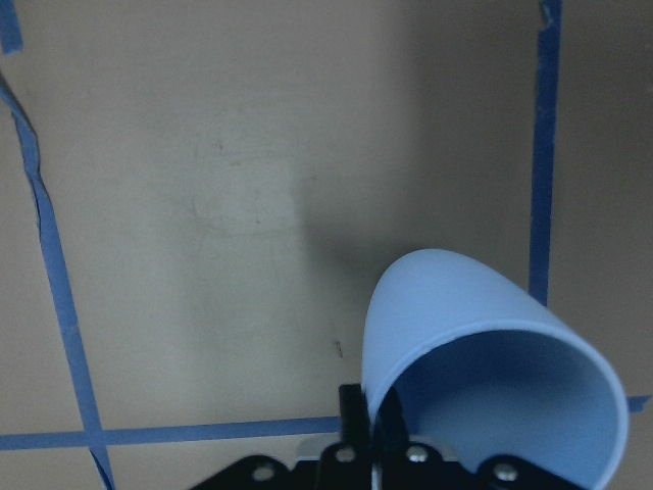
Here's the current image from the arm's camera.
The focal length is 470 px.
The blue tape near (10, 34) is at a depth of 21.0 centimeters.
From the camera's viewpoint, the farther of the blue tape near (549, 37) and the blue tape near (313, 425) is the blue tape near (313, 425).
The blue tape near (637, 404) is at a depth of 25.8 centimeters.
